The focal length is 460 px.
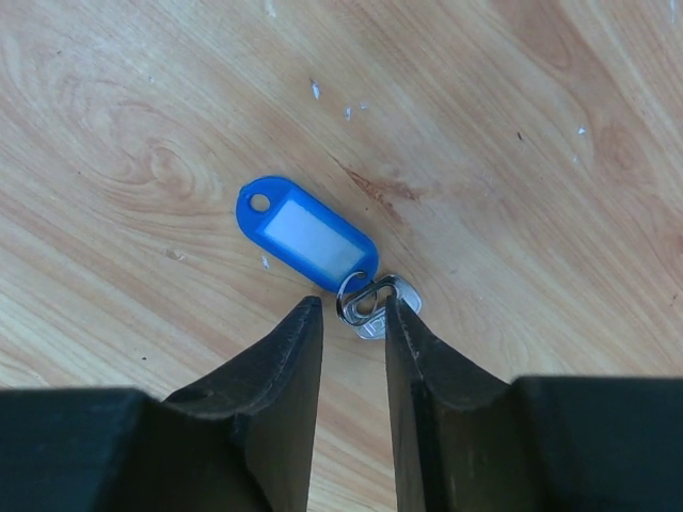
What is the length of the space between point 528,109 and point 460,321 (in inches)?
2.93

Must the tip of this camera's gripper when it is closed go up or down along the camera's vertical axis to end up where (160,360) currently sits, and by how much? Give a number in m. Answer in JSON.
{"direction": "down", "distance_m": 0.018}

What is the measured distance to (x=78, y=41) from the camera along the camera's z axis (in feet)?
0.38

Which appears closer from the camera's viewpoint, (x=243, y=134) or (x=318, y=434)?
(x=243, y=134)

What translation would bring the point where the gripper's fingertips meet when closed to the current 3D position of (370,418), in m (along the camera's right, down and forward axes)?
(0.013, 0.046, 0.028)

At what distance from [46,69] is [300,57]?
6.5cm

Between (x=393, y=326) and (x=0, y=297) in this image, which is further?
(x=0, y=297)

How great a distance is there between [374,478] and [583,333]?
0.10 metres

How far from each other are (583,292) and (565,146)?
5.6 centimetres

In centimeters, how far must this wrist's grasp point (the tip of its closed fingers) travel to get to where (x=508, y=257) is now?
6.1

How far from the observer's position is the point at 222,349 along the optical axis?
0.16 metres

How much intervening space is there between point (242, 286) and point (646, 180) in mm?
137

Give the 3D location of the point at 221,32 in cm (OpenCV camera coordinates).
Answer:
(-3.1, -5.8, 11.8)

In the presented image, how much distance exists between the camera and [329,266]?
0.14m

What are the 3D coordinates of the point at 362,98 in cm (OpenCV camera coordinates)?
(0.6, -4.4, 12.8)

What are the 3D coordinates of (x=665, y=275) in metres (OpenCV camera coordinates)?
(0.120, 0.007, 0.165)

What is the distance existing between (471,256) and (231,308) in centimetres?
8.2

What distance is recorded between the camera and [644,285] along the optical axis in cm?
16.5

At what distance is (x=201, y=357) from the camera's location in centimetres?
15.8

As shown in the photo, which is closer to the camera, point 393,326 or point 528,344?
point 393,326

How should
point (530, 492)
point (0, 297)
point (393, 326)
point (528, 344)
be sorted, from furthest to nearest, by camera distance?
point (528, 344) > point (0, 297) > point (393, 326) > point (530, 492)

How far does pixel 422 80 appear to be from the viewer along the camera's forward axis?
128 mm

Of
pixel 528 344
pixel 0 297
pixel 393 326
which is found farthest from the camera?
pixel 528 344

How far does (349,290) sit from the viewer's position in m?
0.15

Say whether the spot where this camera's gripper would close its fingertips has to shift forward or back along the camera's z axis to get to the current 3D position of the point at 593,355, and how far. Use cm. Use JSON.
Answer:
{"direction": "forward", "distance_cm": 2.7}

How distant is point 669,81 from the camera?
0.443 feet

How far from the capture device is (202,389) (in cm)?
7.7
